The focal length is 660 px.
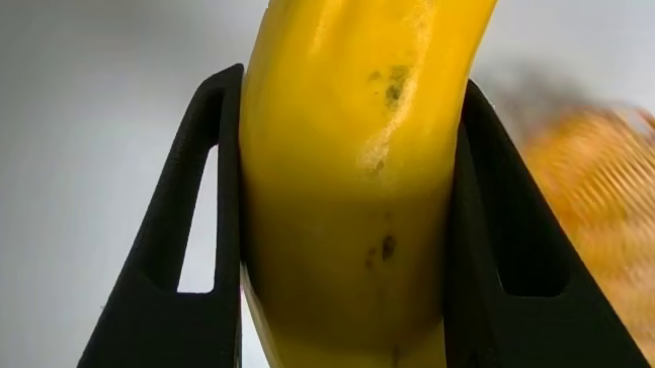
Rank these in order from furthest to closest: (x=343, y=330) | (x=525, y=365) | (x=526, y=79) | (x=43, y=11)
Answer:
(x=526, y=79) > (x=43, y=11) > (x=343, y=330) > (x=525, y=365)

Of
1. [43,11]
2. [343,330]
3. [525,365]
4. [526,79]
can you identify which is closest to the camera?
[525,365]

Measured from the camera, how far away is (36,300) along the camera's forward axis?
295 mm

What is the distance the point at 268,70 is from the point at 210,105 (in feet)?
0.07

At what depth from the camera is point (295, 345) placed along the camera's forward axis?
3.96 inches

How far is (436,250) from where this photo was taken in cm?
9.5

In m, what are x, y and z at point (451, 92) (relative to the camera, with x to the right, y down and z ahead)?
(0.016, -0.012, 0.087)

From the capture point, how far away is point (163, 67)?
0.971ft

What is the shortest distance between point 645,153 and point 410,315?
0.27 metres

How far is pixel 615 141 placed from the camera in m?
0.32

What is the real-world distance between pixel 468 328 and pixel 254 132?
3.7 centimetres

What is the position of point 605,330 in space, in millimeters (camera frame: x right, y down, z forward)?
(29, 15, 74)

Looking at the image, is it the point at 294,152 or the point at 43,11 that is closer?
the point at 294,152

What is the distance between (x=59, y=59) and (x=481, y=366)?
260mm

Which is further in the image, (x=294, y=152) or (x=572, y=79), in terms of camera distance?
(x=572, y=79)

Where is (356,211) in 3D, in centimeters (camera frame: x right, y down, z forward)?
(0.4, 0.3, 8.8)

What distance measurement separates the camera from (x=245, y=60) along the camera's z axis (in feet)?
1.01

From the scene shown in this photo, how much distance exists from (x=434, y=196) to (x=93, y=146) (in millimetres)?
236

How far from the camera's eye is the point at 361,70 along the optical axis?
82 mm

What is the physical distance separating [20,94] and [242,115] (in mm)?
226

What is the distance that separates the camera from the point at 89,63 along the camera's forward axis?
28.7cm

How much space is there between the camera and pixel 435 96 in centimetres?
8.5

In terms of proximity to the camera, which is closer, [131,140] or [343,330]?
[343,330]
